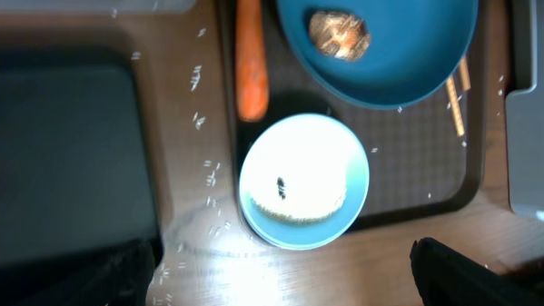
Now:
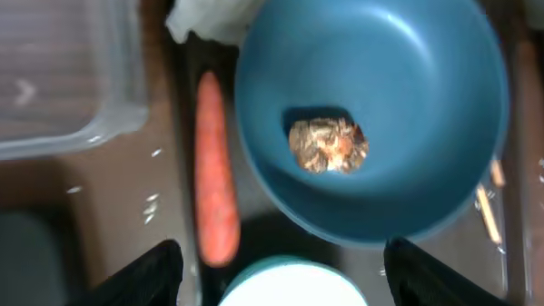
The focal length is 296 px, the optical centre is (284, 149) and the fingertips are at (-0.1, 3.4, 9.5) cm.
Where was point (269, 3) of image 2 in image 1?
out of view
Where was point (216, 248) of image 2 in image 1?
[251, 104]
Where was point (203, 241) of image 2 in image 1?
[241, 99]
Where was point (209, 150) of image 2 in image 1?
[248, 27]
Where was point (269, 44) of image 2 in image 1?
out of view
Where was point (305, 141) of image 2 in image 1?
[323, 25]
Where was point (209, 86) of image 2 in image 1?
out of view
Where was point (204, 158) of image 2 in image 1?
[245, 33]
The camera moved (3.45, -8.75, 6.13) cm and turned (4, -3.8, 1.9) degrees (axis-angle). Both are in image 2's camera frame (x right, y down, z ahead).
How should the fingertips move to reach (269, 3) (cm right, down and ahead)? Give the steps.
Match in image 1: out of view, so can't triangulate
Depth: about 18.8 cm
Right of the camera = (x - centre x) * depth / focal length = (269 - 284) * 18.8 / 296 = -1.0 cm
Down from the camera = (y - centre y) * depth / focal length = (3 - 149) * 18.8 / 296 = -9.3 cm
Offset = (right, down, depth) - fingertips = (-1.0, -9.3, 18.8) - (-0.1, 3.4, 9.5) = (-0.9, -12.7, 9.3) cm
If I closed now, would that point be between the fingertips? no
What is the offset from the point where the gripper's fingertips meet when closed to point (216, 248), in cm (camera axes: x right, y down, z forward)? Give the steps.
Match in image 1: (251, 104)
Lens distortion: small
Without the rotation = (251, 104) rotated by (-4, 3.8, -1.9) degrees = (270, 126)
Parallax in y = 126 - 248 = -122 px
Pixels from centre = 126 - 149 = -23 px
Depth = (focal length * move down - pixels from centre * move ahead) / parallax = (296 * (-8.75) - (-23) * 6.13) / (-122) = (-2590 - (-140.99)) / (-122) = -2449.01 / (-122) = 20.1 cm
Right of the camera = (x - centre x) * depth / focal length = (216 - 284) * 20.1 / 296 = -4.6 cm
Down from the camera = (y - centre y) * depth / focal length = (248 - 149) * 20.1 / 296 = 6.7 cm
Offset = (right, down, depth) - fingertips = (-4.6, 6.7, 20.1) - (-0.1, 3.4, 9.5) = (-4.5, 3.3, 10.6) cm
If I closed now, would that point be between the fingertips? no
